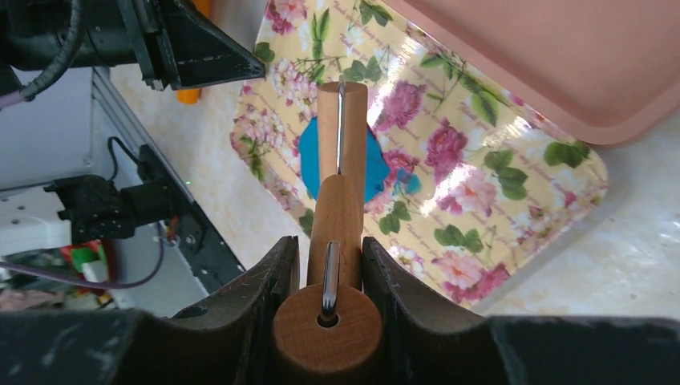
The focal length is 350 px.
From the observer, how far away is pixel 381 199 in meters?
0.297

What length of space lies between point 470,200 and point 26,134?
2.613ft

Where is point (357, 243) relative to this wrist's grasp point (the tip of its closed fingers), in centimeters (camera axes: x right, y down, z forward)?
(1.1, -0.2, -1.3)

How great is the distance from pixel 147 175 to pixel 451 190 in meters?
0.515

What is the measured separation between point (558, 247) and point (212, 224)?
1.425ft

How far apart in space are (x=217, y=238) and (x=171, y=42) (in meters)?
0.281

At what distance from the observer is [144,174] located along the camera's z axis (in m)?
0.575

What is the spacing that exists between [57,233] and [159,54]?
11.01 inches

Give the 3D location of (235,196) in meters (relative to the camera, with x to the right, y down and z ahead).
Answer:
(-0.136, 0.002, 0.448)

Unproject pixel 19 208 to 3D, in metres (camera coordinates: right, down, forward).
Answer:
(-0.371, 0.016, 0.396)

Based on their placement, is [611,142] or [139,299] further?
[139,299]

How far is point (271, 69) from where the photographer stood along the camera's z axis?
34.6cm

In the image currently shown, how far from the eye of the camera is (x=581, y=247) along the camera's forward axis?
0.696 ft

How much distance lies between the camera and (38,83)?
0.227 meters

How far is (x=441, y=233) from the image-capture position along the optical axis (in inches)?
10.61

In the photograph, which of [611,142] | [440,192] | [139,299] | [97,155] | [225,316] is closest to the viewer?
[225,316]

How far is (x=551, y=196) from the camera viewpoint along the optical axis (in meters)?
0.215

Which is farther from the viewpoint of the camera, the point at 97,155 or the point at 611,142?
the point at 97,155

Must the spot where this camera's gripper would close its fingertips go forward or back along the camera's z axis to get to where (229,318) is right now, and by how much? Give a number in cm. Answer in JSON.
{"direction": "back", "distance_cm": 8.5}

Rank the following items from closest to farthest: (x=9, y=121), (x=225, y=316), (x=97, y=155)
(x=225, y=316), (x=9, y=121), (x=97, y=155)

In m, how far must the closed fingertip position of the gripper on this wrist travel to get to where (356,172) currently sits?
0.050

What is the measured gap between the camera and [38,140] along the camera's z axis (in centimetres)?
66.7

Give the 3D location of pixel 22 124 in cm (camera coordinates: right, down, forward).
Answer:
(-58.0, -12.8, 62.5)

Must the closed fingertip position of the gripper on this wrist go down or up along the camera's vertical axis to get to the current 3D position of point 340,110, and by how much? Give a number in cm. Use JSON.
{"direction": "up", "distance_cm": 6.7}

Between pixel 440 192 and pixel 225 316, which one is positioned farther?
pixel 440 192

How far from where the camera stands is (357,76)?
0.930 ft

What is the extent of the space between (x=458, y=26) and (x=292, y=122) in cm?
18.7
